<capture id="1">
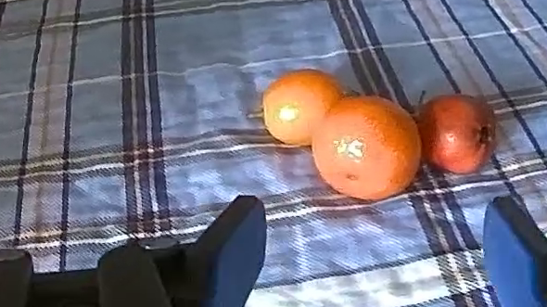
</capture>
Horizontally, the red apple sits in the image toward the right.
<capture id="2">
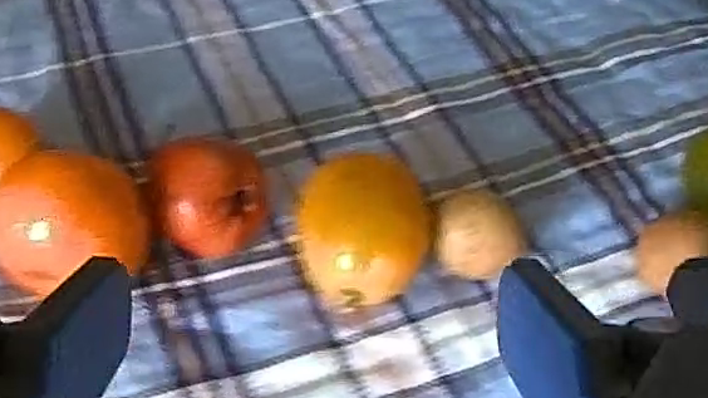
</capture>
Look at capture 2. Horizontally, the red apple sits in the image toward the left.
